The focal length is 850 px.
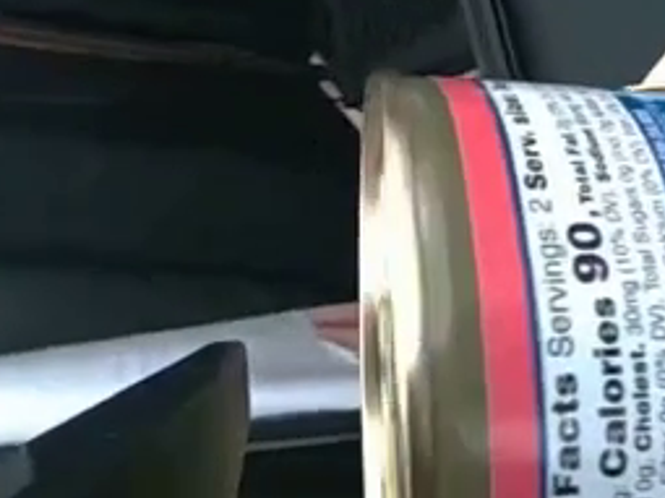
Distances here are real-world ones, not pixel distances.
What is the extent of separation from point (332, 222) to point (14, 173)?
0.49 metres

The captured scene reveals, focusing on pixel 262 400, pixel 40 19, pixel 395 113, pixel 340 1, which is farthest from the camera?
pixel 40 19

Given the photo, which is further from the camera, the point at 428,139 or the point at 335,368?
the point at 335,368

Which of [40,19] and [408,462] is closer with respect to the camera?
[408,462]

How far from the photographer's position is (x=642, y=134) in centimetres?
9.4

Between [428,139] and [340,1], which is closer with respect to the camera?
[428,139]

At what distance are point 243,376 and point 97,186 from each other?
1.22 metres

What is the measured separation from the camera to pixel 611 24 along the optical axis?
0.40 meters

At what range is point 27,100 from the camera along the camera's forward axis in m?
1.35

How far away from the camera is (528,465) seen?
3.13 inches

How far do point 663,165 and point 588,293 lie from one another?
19mm

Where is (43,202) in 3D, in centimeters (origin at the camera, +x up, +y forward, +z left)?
(6.5, 120.7, 39.2)

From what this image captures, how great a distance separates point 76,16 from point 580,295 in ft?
5.39

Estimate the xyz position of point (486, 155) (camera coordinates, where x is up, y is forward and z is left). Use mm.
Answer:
(10, 89, -17)

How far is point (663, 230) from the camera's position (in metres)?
0.09

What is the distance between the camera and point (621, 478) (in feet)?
0.26

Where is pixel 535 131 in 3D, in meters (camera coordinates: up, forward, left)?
(0.013, 0.092, -0.023)

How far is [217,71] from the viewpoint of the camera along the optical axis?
1691 mm

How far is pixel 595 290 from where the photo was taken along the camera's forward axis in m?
0.08

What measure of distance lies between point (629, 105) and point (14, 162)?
123.9 cm

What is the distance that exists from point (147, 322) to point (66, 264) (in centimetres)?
13.1

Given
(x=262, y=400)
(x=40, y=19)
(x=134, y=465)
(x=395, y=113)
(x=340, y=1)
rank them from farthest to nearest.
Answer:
(x=40, y=19)
(x=262, y=400)
(x=340, y=1)
(x=395, y=113)
(x=134, y=465)

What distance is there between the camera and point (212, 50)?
1754mm
